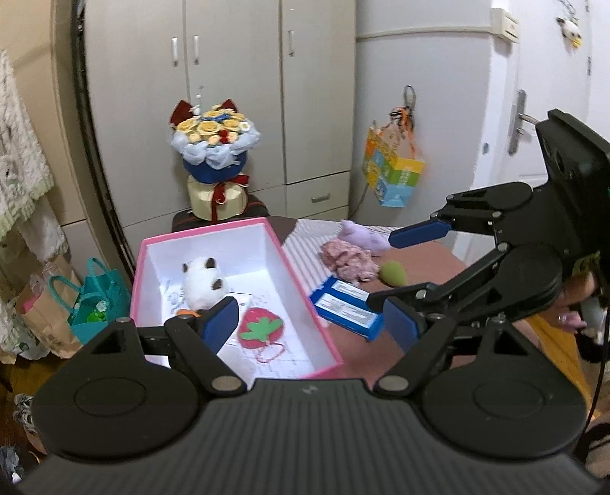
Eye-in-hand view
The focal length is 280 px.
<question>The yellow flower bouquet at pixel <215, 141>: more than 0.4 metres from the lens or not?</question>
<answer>yes</answer>
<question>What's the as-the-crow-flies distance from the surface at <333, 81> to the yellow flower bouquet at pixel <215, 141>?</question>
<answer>about 0.626 metres</answer>
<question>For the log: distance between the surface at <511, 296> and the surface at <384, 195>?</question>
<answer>about 0.866 metres</answer>
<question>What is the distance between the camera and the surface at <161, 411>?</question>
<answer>about 0.047 metres</answer>
